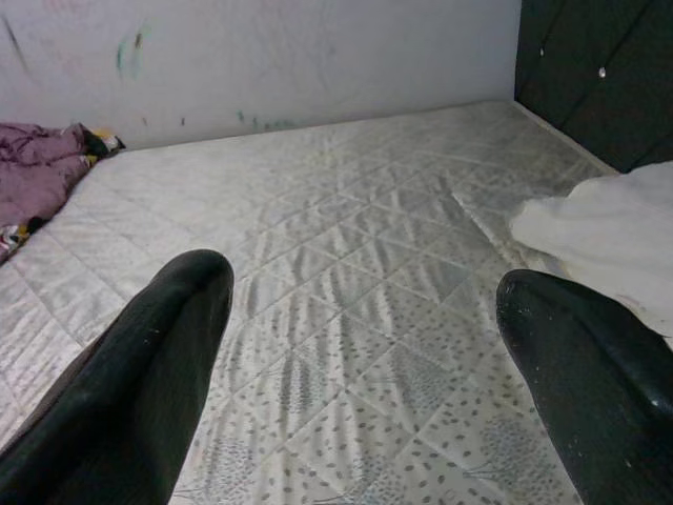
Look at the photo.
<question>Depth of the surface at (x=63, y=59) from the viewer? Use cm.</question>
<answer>126.0 cm.</answer>
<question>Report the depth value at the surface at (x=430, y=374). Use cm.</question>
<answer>52.8 cm.</answer>
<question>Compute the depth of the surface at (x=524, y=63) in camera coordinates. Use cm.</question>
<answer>120.5 cm.</answer>
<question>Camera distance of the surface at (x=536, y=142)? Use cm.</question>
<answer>103.1 cm.</answer>
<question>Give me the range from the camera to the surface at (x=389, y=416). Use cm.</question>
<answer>48.8 cm.</answer>
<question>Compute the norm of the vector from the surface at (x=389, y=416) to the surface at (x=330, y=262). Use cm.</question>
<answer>31.5 cm.</answer>
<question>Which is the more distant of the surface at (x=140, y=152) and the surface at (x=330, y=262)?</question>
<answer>The surface at (x=140, y=152).</answer>
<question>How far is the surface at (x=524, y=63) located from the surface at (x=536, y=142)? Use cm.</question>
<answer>32.5 cm.</answer>
